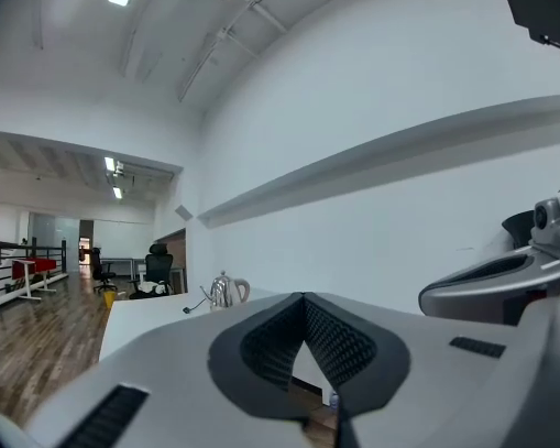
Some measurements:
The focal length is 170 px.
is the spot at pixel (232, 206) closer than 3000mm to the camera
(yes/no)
Yes.
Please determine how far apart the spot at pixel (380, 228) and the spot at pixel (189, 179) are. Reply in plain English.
About 2150mm.
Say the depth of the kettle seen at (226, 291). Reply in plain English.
I'd estimate 758mm.
